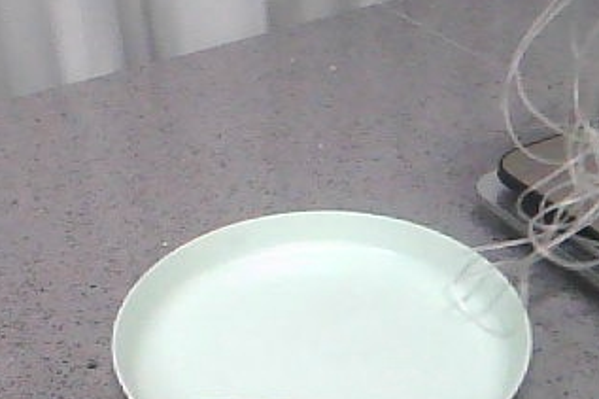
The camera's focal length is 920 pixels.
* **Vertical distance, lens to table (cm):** 28.4
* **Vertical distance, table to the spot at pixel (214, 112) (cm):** 0.0
